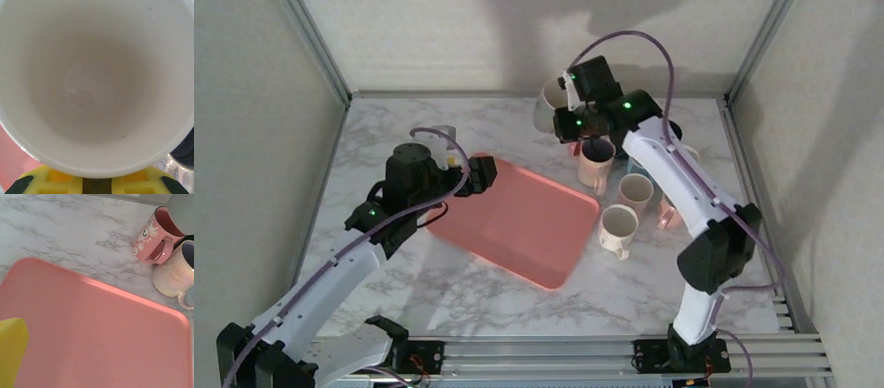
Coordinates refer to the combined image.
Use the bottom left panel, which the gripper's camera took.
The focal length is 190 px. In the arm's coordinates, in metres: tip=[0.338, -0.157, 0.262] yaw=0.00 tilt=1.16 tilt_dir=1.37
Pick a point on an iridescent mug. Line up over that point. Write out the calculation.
Iridescent mug: at (185, 272)
Where the gripper would land: (56, 375)
Gap right in the image ≈ 0.197 m
Gap up in the image ≈ 0.180 m
Image right, in the arm's axes = (cos(yaw), sin(yaw)) = (cos(0.00), sin(0.00)) = (1.000, 0.000)
Image up, in the arm's axes = (-sin(yaw), cos(yaw)) = (0.000, 1.000)
Move = gap right × image right + gap up × image up = 0.197 × (1.000, 0.000) + 0.180 × (0.000, 1.000) = (0.197, 0.180) m
New position = tip + move = (0.338, -0.157) + (0.197, 0.180) = (0.535, 0.023) m
Distance to move = √(0.197² + 0.180²) = 0.267 m
Already lined up (within 0.02 m)? 0.267 ≥ 0.02, so no
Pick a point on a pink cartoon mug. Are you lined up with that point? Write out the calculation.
Pink cartoon mug: at (153, 238)
Where the gripper would land: (56, 375)
Gap right in the image ≈ 0.140 m
Gap up in the image ≈ 0.261 m
Image right, in the arm's axes = (cos(yaw), sin(yaw)) = (cos(0.00), sin(0.00)) = (1.000, 0.000)
Image up, in the arm's axes = (-sin(yaw), cos(yaw)) = (0.000, 1.000)
Move = gap right × image right + gap up × image up = 0.140 × (1.000, 0.000) + 0.261 × (0.000, 1.000) = (0.140, 0.261) m
New position = tip + move = (0.338, -0.157) + (0.140, 0.261) = (0.478, 0.104) m
Distance to move = √(0.140² + 0.261²) = 0.296 m
Lined up (within 0.02 m)? 0.296 ≥ 0.02, so no
